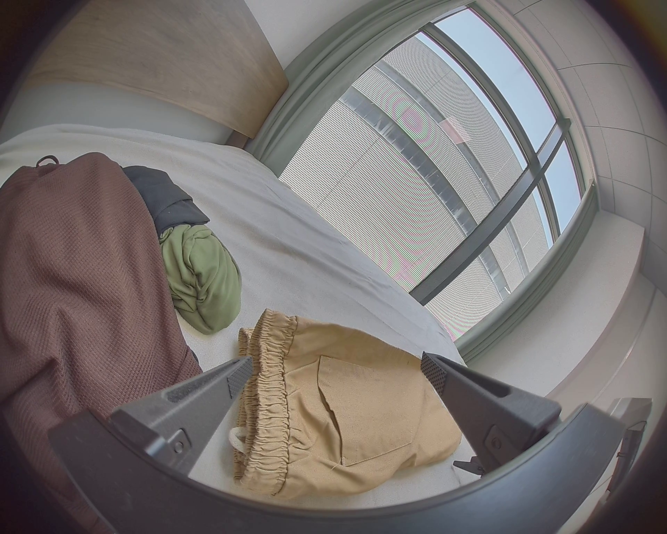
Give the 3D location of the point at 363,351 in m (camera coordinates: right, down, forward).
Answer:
(0.044, 0.120, 0.245)

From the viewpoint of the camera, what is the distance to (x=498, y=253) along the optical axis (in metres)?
1.17

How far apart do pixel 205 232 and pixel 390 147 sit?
1.18 meters

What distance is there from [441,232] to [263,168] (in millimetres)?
1252

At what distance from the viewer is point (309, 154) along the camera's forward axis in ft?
3.32

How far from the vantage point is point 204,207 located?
0.28 meters

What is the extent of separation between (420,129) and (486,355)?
212.5 centimetres

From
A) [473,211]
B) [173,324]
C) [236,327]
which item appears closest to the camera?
[173,324]

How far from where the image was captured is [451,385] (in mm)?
61

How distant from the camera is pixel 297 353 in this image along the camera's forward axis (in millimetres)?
163

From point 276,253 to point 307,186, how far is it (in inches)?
35.03

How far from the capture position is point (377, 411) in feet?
0.63

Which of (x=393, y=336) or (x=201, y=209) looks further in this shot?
(x=393, y=336)

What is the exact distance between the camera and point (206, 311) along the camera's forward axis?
0.503 feet

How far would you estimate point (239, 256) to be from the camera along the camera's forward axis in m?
0.27

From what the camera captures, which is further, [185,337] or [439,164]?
[439,164]

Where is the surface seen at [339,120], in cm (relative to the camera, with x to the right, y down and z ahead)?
(4.1, -90.0, 91.7)

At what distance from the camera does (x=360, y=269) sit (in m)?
0.74

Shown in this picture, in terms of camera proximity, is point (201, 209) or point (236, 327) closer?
point (236, 327)

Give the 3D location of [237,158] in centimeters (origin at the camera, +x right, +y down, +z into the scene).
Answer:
(-40.7, -46.5, 63.6)

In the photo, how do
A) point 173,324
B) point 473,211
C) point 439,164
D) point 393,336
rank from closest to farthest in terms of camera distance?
point 173,324, point 393,336, point 439,164, point 473,211

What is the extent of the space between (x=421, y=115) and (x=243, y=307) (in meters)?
1.37

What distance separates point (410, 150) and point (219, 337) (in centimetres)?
131.4
